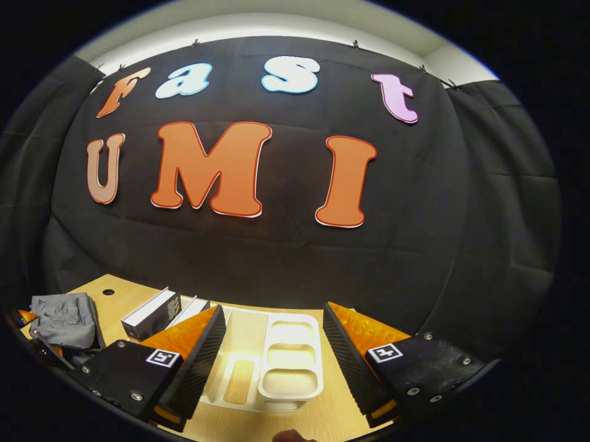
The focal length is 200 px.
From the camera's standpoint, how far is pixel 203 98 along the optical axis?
473 mm

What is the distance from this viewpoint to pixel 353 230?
617mm

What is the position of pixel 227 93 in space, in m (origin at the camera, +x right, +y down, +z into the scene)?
(-0.197, -0.471, 0.480)

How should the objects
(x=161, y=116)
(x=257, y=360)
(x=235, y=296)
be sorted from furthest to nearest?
(x=235, y=296) → (x=161, y=116) → (x=257, y=360)

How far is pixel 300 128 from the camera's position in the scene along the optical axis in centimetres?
52.2

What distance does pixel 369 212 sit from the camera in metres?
0.61

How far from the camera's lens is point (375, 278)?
0.68 metres

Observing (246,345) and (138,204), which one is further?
(138,204)

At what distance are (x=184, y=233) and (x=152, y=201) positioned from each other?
0.550ft

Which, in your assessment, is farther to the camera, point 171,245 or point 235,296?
point 235,296

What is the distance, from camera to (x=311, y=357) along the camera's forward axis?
0.25 metres

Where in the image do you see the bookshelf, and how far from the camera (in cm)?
(291,362), 23.9 cm

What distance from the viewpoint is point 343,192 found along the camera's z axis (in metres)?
0.58

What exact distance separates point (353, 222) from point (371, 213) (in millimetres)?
70

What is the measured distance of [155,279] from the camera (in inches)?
24.18

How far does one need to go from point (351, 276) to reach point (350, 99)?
692 mm

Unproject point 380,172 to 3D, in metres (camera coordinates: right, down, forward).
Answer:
(0.277, -0.176, 0.578)

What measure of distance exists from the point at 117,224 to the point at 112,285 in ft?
1.04
